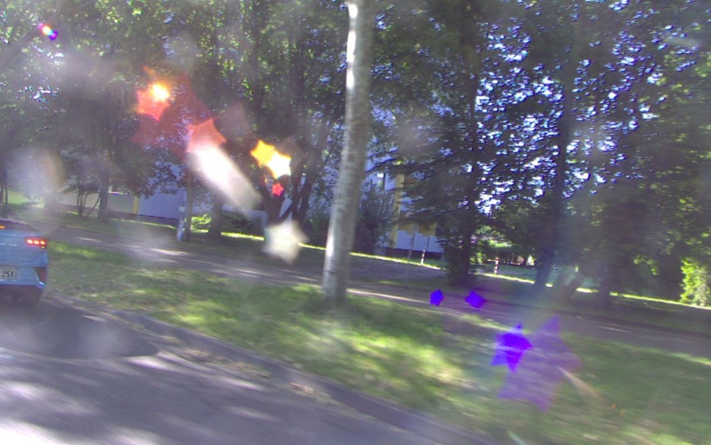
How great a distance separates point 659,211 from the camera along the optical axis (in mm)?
14522

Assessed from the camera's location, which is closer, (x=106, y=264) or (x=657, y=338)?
(x=657, y=338)

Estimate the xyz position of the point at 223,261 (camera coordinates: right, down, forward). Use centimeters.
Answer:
(-423, 121, 1892)

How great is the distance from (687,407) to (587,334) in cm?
576

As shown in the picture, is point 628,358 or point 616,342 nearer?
point 628,358

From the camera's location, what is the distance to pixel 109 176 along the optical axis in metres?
28.8

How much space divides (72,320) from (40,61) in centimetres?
1920

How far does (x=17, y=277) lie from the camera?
24.9 ft

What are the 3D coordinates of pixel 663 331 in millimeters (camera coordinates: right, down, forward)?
(7237, 2469, 13793)

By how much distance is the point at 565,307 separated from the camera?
1667 centimetres

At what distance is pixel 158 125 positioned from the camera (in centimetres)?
3068

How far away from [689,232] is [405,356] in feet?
38.4

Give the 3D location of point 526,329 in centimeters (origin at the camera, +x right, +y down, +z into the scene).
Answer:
(313, 189, 1075)

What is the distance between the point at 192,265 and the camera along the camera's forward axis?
16.2 m

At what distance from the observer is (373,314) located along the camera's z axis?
1007 centimetres

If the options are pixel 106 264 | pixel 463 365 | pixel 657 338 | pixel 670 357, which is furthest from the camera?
pixel 106 264

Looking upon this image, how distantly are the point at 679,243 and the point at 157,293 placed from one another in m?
12.4

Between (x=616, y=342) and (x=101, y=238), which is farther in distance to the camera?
(x=101, y=238)

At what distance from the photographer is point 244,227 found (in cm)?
4149

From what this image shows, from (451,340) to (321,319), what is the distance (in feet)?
6.87

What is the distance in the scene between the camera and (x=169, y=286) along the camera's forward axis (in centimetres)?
1210

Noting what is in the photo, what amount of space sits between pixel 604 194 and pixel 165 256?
42.2 feet

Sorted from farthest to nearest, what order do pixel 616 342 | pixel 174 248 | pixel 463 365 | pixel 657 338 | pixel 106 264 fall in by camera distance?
pixel 174 248 → pixel 106 264 → pixel 657 338 → pixel 616 342 → pixel 463 365
